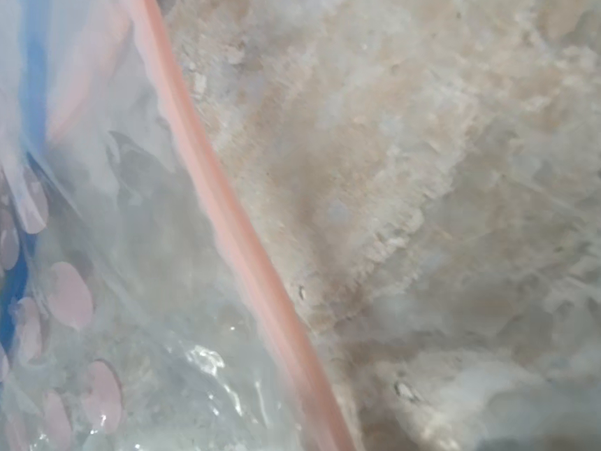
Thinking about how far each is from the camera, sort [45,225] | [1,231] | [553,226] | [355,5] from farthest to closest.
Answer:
1. [1,231]
2. [45,225]
3. [355,5]
4. [553,226]

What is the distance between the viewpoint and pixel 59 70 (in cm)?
17.6

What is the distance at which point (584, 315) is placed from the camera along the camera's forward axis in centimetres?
8.1

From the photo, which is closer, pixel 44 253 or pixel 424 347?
pixel 424 347

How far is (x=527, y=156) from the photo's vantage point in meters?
0.086

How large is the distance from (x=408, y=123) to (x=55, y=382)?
7.01 inches

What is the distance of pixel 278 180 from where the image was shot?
124mm

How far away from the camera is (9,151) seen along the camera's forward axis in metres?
0.214

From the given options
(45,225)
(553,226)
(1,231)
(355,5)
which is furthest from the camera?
(1,231)

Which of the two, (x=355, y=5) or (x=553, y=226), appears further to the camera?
(x=355, y=5)

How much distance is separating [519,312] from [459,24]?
5.5cm

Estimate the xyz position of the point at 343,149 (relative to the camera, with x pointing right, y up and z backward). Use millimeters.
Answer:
(10, 17, -112)

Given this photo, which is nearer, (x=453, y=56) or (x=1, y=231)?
(x=453, y=56)

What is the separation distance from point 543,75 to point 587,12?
0.038ft

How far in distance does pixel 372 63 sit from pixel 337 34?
0.012 metres

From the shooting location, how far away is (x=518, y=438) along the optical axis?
0.294 ft

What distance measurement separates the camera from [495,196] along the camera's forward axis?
0.090 m

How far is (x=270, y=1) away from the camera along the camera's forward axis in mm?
123

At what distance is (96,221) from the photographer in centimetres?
17.4

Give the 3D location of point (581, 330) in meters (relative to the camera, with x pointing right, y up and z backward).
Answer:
(0.052, -0.018, -0.082)

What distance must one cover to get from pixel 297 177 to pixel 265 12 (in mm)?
41

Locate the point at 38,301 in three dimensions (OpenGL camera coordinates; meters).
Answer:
(-0.108, -0.030, -0.208)
